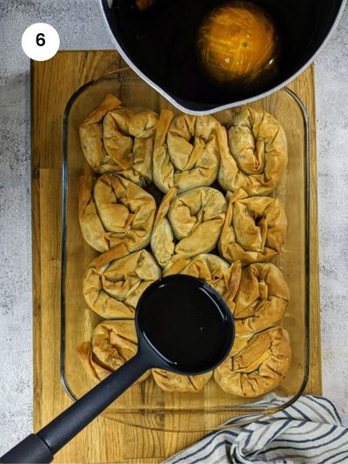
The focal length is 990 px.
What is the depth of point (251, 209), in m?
0.998
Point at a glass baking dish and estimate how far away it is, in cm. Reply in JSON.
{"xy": [79, 256], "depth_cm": 101.6}
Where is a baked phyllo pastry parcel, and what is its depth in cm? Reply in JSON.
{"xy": [120, 140], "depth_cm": 99.2}
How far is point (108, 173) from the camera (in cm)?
100.5
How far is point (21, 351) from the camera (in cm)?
113.4
